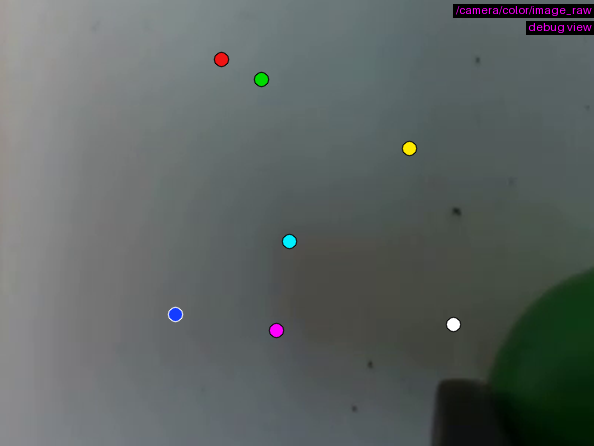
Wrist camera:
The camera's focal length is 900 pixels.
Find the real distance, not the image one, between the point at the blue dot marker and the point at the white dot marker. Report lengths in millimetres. 47
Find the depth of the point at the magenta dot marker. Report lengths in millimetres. 151
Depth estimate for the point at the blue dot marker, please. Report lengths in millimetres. 155
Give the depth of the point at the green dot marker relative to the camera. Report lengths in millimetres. 147
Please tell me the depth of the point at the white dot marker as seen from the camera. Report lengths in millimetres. 145
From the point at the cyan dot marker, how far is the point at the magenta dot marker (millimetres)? 15
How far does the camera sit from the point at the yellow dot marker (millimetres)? 144
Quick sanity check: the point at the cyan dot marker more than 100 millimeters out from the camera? yes
